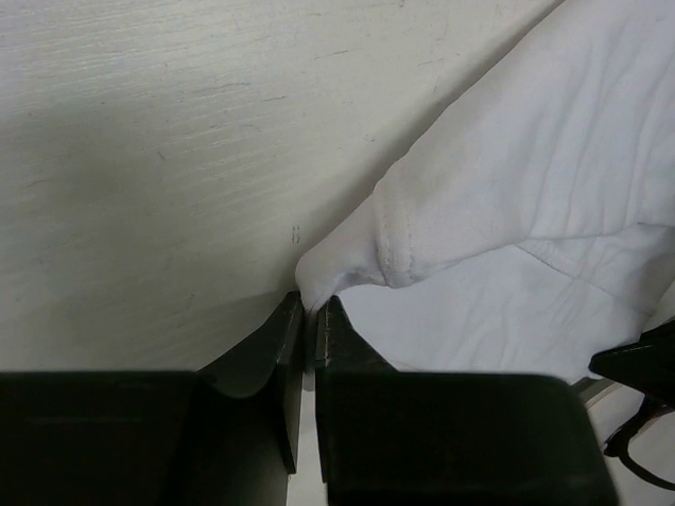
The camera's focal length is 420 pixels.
Query: What depth does the camera see pixel column 35, row 217 at?
[A] 9.7 centimetres [B] 1.4 centimetres [C] 2.7 centimetres [D] 5.1 centimetres
Result: [A]
Query: Distance of pixel column 231, row 255 from the lens?
[A] 12.7 centimetres [B] 7.4 centimetres
Result: [A]
Query: Give the depth of pixel column 608, row 297 relative to the camera.
[A] 42.1 centimetres [B] 16.7 centimetres [C] 26.5 centimetres [D] 10.5 centimetres
Result: [C]
Query: Tell me the distance from the viewpoint to pixel column 290, row 430.
[A] 14.4 centimetres [B] 9.0 centimetres
Result: [B]
Query: Determine the distance from pixel column 466, row 30 to pixel column 231, row 255.
[A] 10.5 centimetres [B] 15.8 centimetres [C] 4.7 centimetres [D] 7.0 centimetres
Result: [A]
Query: What's the depth of pixel column 263, row 329 in this frame?
[A] 7.5 centimetres [B] 10.5 centimetres
Result: [B]
Query: Guess how far pixel column 466, row 30 is from the lens.
[A] 13.6 centimetres [B] 7.3 centimetres
Result: [A]
Query: Report the point-to-point distance between pixel column 472, row 151 and pixel column 608, row 297.
[A] 18.0 centimetres [B] 9.4 centimetres [C] 34.6 centimetres
Result: [A]
